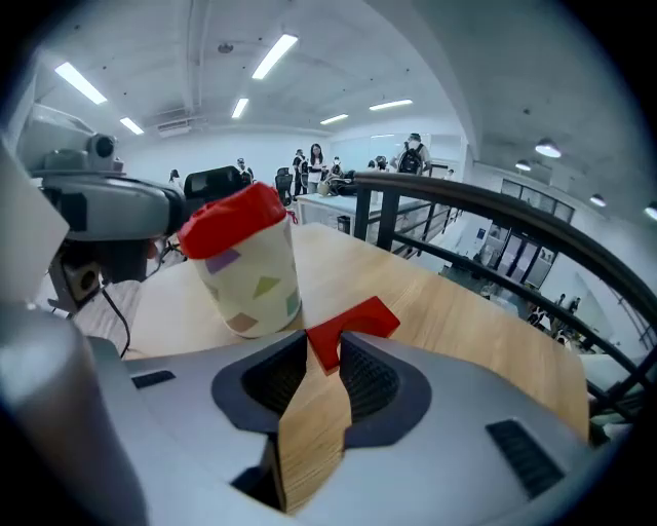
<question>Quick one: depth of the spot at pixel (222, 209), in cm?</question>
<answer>15.4 centimeters</answer>
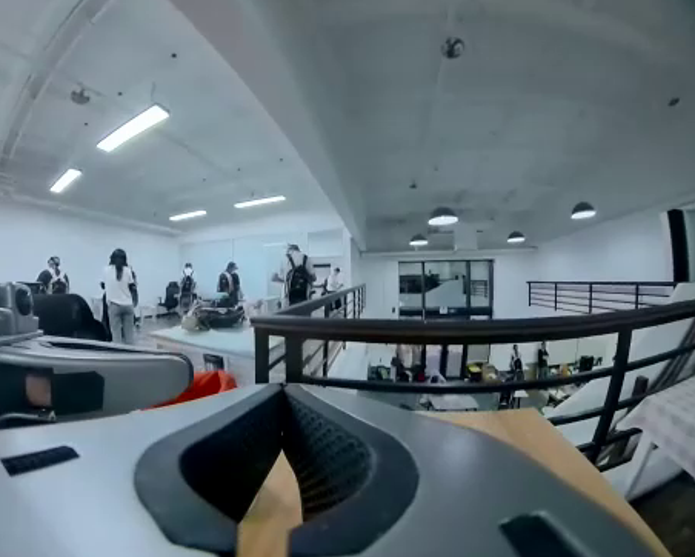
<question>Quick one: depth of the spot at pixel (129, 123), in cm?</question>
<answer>141.3 centimeters</answer>
